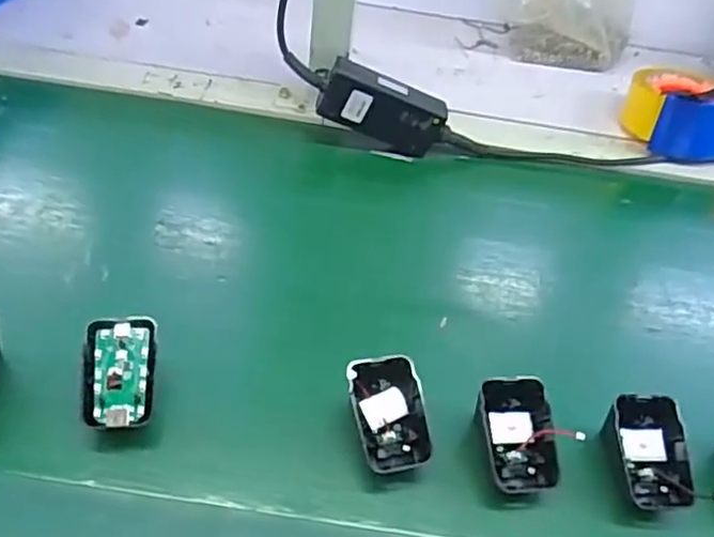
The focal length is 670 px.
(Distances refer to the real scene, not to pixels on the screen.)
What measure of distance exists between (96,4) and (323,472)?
64.6 cm

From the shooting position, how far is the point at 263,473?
40.9 centimetres

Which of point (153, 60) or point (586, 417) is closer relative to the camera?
point (586, 417)

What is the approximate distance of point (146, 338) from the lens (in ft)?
1.394

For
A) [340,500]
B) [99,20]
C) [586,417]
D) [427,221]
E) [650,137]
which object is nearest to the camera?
[340,500]

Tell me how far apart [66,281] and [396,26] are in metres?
0.566

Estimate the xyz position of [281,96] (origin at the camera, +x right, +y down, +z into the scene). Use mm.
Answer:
(-77, -175, 684)

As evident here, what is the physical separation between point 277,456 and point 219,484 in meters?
0.039

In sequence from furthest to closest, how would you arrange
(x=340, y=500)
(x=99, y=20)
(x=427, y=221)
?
(x=99, y=20) → (x=427, y=221) → (x=340, y=500)

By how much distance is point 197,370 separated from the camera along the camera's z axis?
1.495 ft

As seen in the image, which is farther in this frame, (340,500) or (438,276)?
(438,276)

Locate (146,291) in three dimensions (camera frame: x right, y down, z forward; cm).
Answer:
(-15.6, 1.7, 49.7)

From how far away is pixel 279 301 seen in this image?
1.713 ft

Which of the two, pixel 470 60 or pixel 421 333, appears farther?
pixel 470 60

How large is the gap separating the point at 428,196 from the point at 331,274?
13.7 centimetres

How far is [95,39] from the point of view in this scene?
28.65 inches

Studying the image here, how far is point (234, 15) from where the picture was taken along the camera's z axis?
818 millimetres

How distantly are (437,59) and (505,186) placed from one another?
0.237m

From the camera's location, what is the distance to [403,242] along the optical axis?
1.950 ft

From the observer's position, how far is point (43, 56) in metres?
0.686

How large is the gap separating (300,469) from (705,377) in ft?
1.009

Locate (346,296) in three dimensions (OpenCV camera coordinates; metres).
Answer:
(-0.008, 0.023, 0.538)

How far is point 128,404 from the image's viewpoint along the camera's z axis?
1.324 feet
